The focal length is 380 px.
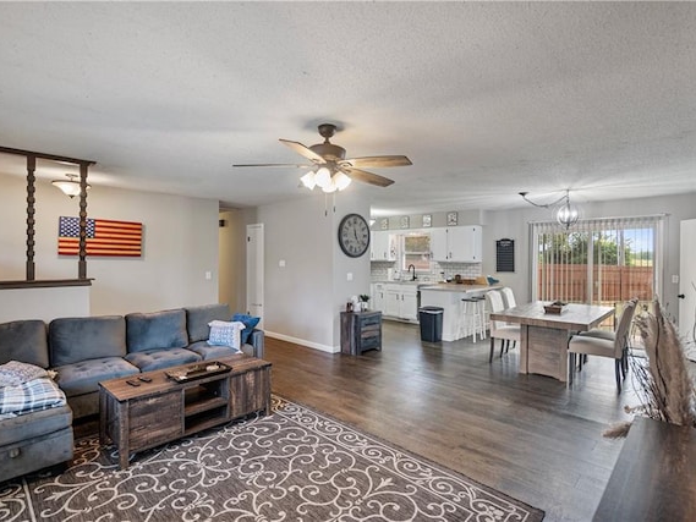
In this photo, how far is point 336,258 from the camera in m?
5.81

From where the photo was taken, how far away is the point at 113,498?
2295 millimetres

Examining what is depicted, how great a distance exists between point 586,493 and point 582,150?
2.74 m

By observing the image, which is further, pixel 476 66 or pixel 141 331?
pixel 141 331

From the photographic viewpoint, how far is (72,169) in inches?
174

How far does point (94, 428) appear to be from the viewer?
3235 mm

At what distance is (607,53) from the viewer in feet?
5.91

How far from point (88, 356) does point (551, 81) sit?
440cm

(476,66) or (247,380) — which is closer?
(476,66)

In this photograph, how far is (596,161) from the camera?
3759 mm

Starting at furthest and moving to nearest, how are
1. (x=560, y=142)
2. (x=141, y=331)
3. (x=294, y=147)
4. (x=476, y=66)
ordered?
(x=141, y=331) > (x=560, y=142) > (x=294, y=147) > (x=476, y=66)

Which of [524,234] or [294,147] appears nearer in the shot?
[294,147]

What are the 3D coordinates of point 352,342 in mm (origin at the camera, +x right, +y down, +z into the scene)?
(77, 1215, 5645)

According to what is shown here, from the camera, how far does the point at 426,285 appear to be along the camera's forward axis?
7.65 metres

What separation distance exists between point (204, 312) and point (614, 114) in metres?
4.43

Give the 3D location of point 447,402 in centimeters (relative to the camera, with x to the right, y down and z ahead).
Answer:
(97, 139, 371)

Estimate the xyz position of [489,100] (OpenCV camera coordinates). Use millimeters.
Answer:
(894, -1008, 2372)

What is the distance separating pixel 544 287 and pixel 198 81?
6857 mm

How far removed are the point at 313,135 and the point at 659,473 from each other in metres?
2.79

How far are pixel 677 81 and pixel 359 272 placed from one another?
463 cm

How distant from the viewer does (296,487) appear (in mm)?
2385

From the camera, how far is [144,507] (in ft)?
7.22

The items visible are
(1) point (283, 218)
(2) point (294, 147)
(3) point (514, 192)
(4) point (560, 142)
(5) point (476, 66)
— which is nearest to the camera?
(5) point (476, 66)
